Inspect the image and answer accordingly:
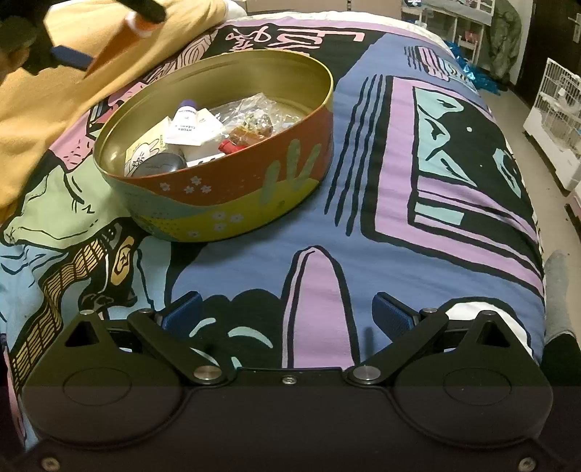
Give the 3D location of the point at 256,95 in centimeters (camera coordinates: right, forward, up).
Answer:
(-4.5, 35.4, 18.9)

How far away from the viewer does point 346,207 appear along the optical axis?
0.791 feet

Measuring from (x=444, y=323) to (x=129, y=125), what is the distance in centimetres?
39.4

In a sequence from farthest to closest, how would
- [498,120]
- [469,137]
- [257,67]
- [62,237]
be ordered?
[498,120]
[257,67]
[469,137]
[62,237]

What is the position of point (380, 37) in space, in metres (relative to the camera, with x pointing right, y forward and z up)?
(0.233, 0.537, 0.482)

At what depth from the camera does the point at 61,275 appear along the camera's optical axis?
21.5 centimetres

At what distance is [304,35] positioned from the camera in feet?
1.90

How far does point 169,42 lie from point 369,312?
75.6cm

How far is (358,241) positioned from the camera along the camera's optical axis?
0.22 meters

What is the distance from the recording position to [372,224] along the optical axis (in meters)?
0.23

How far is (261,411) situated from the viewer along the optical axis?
0.04 m

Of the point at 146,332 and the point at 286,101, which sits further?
the point at 286,101

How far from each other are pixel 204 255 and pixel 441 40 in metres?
1.00

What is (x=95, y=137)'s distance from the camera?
0.38m

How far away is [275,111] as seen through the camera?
1.126 feet

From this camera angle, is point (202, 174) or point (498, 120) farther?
point (498, 120)

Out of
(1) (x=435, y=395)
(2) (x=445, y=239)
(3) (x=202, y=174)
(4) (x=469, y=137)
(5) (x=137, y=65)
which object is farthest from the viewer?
(5) (x=137, y=65)

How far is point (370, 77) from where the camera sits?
1.280 ft

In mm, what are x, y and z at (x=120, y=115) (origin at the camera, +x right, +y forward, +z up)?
(-223, 286, 148)

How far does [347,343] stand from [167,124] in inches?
10.82

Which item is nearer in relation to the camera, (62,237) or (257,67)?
(62,237)

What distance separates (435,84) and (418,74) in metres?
0.04

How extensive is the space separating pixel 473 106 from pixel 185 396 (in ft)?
1.64
